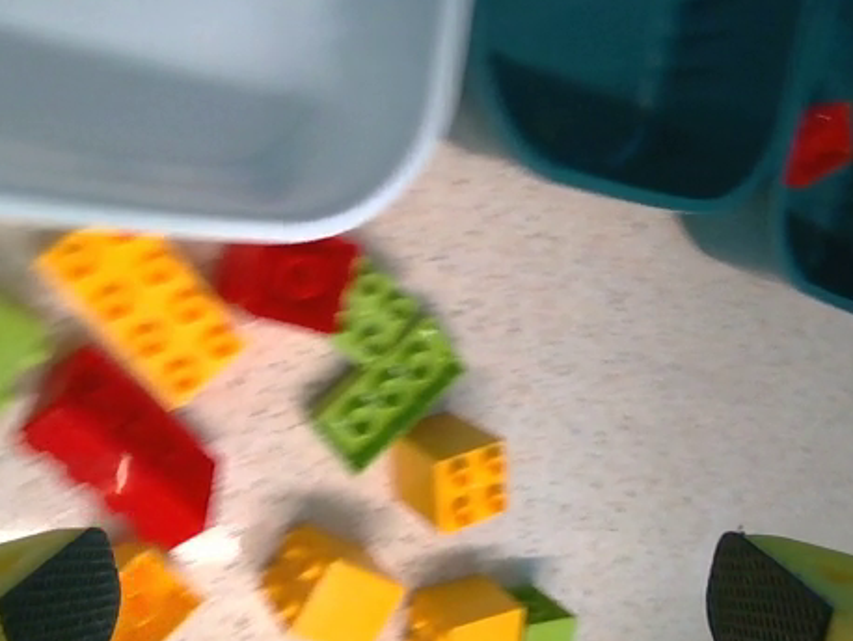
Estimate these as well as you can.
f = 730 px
Which horizontal direction does the red lego at column 97, row 423 take toward the small green brick at column 371, row 407 in this image, right or left? right
Is the red lego at column 97, row 423 too wide for the jaws at an opening of 2 centimeters? yes
Which way must the small green brick at column 371, row 407 move to reach the orange-yellow brick at column 127, row 284, left or right? left
From the red lego at column 97, row 423, is the orange-yellow brick at column 127, row 284 down or up in the frame? up
Which way in the image, up or down, should the robot move the small green brick at column 371, row 407 to put it at the orange-yellow brick at column 127, row 284? up
